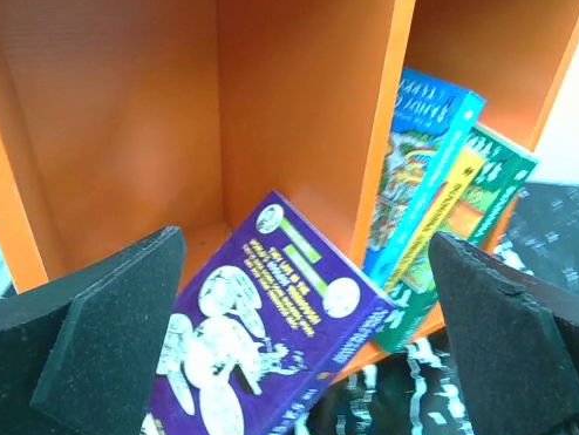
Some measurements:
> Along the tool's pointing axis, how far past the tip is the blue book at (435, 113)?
18 centimeters
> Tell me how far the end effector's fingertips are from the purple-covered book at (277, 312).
15 centimeters
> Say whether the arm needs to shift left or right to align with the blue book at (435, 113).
Right
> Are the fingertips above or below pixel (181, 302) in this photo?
Above
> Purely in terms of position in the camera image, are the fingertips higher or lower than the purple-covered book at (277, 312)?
Higher
